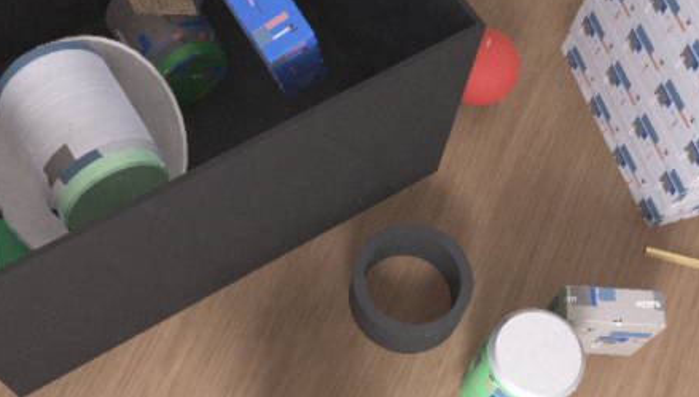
Question: Between the spot at pixel (615,69) and the spot at pixel (464,59), what's closest to the camera?
Answer: The spot at pixel (464,59) is in front.

Question: What's the camera depth reading for the spot at pixel (513,393)?
Answer: The camera is 64 centimetres from the spot at pixel (513,393).

Question: How much distance separates the camera from the spot at pixel (515,308)?
Answer: Looks like 79 centimetres.

Question: How far off is the spot at pixel (398,388) from whoever took this picture?
Answer: The spot at pixel (398,388) sits about 76 centimetres away.

Question: how far the spot at pixel (653,252) from the spot at pixel (363,172)
Answer: Close to 26 centimetres.

